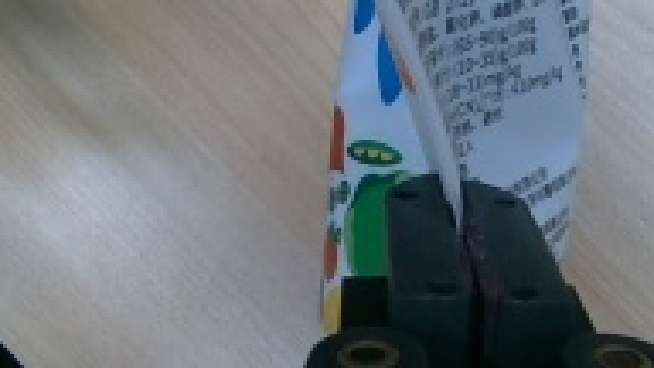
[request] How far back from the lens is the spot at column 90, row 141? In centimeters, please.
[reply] 24.7 cm
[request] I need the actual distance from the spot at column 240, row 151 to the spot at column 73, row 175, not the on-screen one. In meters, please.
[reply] 0.055 m
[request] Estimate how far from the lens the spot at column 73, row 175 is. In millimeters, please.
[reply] 247 mm
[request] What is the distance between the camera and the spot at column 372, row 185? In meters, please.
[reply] 0.147 m
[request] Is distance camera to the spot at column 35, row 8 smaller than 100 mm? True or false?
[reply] false
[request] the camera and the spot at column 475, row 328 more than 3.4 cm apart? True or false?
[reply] true
